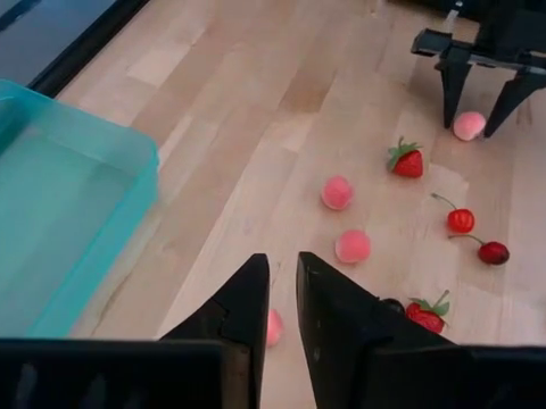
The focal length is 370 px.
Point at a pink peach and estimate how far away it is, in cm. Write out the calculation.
Location: (471, 120)
Opposite edges: (459, 116), (478, 135)
Size in pixels = sqrt((478 - 459)^2 + (135 - 116)^2) = 27 px
Real size ≈ 3.2 cm
Distance from the camera = focal length * real size / size in pixels = 370 * 3.2 / 27 = 43.9 cm
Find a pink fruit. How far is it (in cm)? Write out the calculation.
Location: (352, 243)
Opposite edges: (336, 246), (370, 246)
Size in pixels = 370 - 336 = 34 px
Real size ≈ 3.1 cm
Distance from the camera = focal length * real size / size in pixels = 370 * 3.1 / 34 = 33.7 cm
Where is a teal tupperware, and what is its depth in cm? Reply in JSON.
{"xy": [23, 183], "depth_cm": 36.8}
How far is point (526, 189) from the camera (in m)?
0.415
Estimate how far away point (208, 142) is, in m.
0.413
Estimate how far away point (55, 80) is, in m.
0.425
